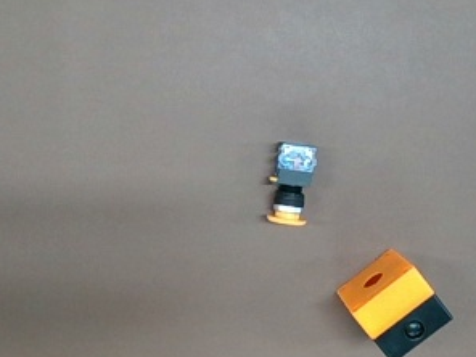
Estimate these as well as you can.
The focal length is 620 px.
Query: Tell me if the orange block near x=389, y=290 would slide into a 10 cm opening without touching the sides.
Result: yes
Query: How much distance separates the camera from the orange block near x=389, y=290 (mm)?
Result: 565 mm
